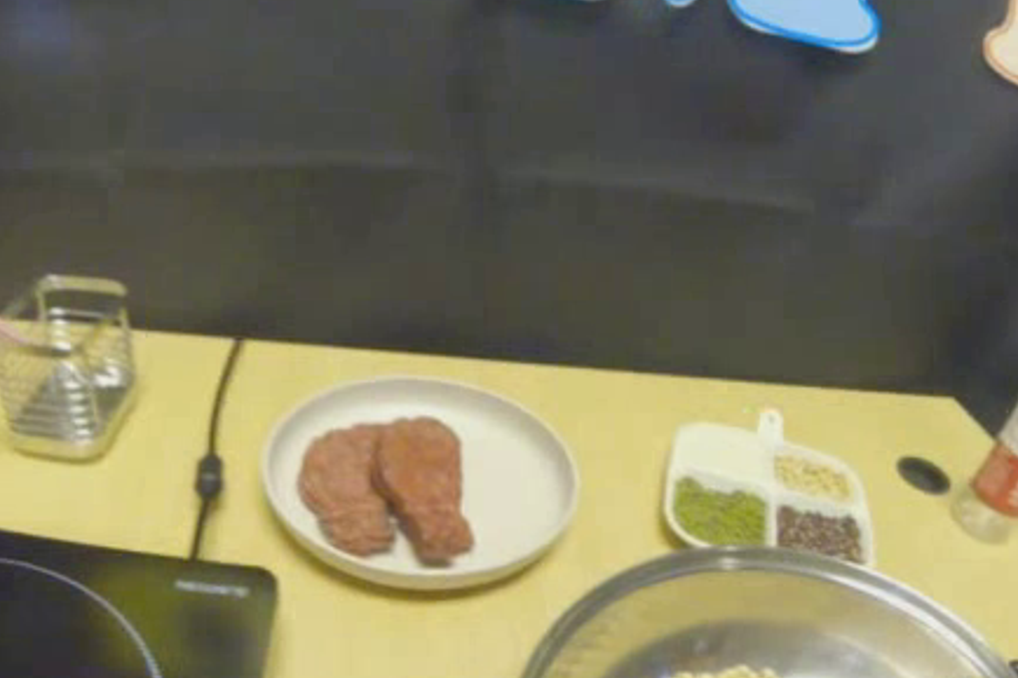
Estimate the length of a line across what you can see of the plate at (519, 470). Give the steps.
Physical size: about 22.2 cm
Edges: (263, 483), (578, 483)
Size in the image = 578 - 263 = 315 px
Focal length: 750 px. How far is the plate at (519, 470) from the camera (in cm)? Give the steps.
Depth = focal length * physical size / size in the image = 750 * 22.2 / 315 = 52.9 cm
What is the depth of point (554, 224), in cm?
67.1
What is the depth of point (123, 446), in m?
0.522
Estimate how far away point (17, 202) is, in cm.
58.9
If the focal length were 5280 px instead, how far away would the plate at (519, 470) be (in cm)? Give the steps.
Depth = focal length * physical size / size in the image = 5280 * 22.2 / 315 = 372.1 cm
